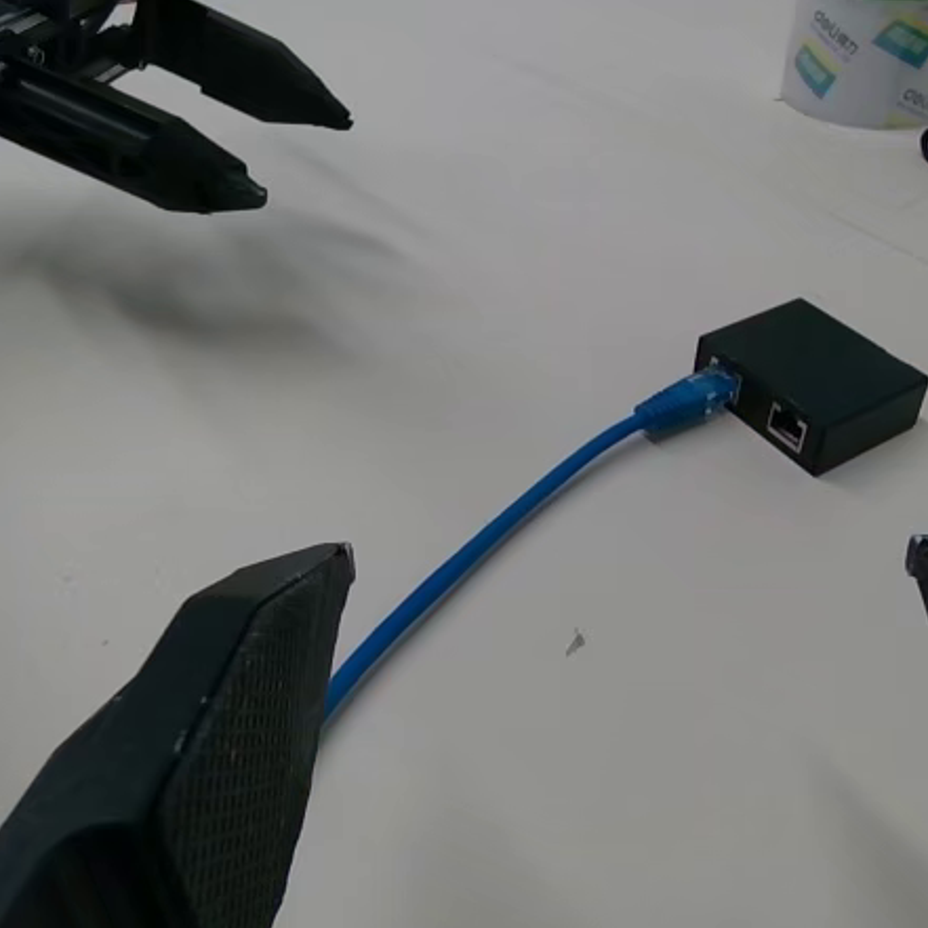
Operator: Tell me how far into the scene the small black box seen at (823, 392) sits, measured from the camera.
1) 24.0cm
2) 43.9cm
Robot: 1
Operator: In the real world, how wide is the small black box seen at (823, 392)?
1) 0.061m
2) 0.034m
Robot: 1
